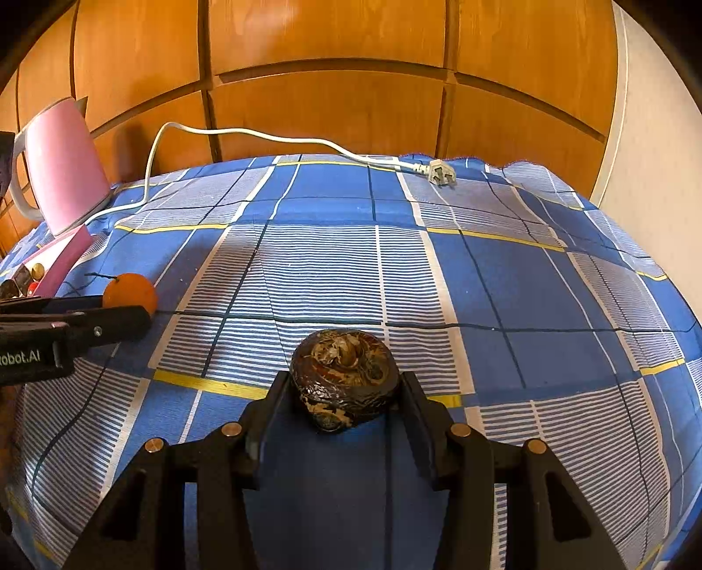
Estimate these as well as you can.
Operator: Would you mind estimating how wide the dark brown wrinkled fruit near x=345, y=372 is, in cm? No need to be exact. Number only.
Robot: 4
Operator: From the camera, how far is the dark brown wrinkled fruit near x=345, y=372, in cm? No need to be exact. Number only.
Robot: 10
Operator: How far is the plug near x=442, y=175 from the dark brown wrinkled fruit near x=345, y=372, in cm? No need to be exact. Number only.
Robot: 30
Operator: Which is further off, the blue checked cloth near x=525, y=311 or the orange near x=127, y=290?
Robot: blue checked cloth
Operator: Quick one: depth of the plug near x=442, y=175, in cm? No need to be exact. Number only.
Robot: 29
